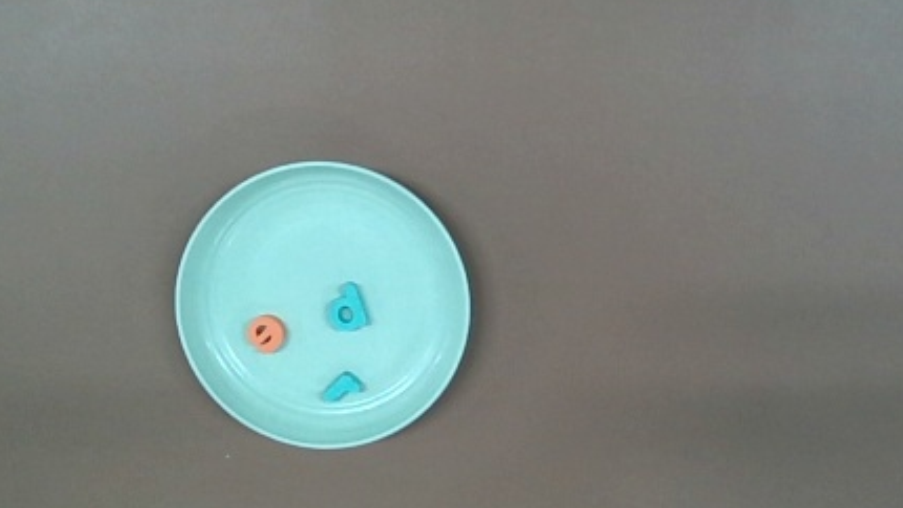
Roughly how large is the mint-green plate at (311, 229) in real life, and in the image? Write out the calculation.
Physical size ~ 19.8 cm
Edge pixels: (177, 305), (469, 305)
Size in pixels = 469 - 177 = 292 px
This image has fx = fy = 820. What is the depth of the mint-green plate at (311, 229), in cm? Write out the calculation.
Depth = focal length * physical size / size in pixels = 820 * 19.8 / 292 = 55.6 cm
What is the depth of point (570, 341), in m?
0.571
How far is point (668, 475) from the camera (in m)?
0.585
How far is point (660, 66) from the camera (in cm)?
53.9
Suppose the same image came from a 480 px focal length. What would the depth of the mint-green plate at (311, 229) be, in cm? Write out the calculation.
Depth = focal length * physical size / size in pixels = 480 * 19.8 / 292 = 32.5 cm
